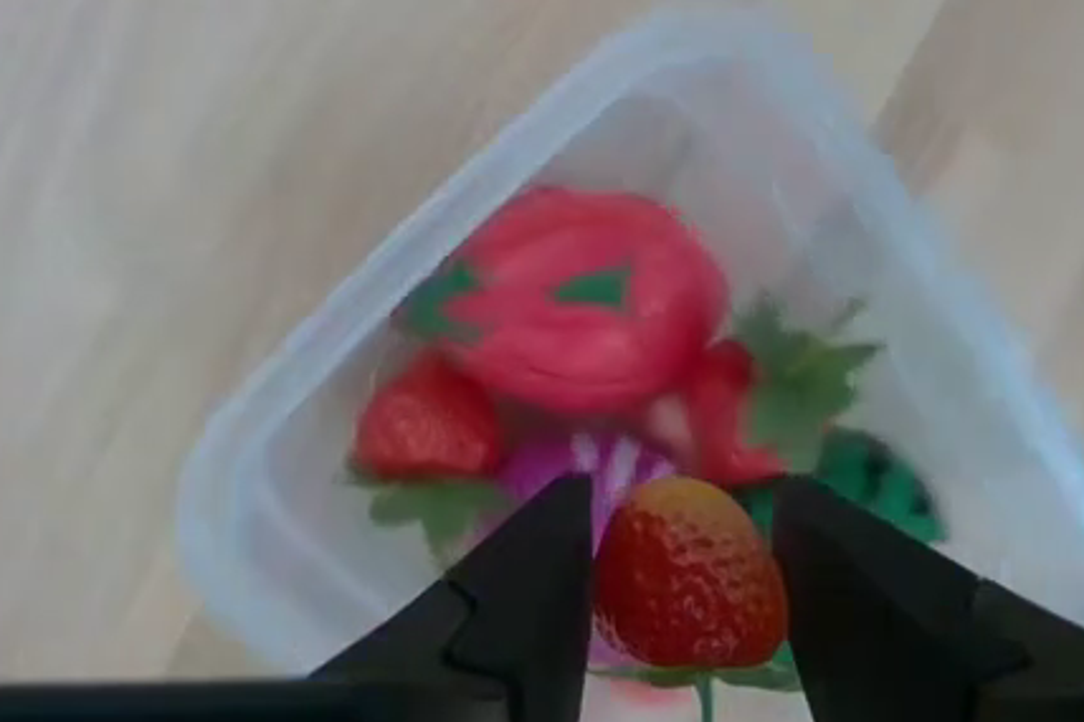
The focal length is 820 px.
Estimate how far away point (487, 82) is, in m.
0.199
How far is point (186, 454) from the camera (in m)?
0.192
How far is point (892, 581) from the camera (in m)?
0.073
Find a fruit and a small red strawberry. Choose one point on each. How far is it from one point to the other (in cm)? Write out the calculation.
Fruit: at (692, 611), depth ≈ 10.6 cm
Small red strawberry: at (426, 426), depth ≈ 18.4 cm
Gap across the image ≈ 5.6 cm
Depth gap = 18.4 − 10.6 = 7.8 cm
Straight-line distance = √(gap across the image² + depth gap²) = √(5.6² + 7.8²) = 9.6 cm
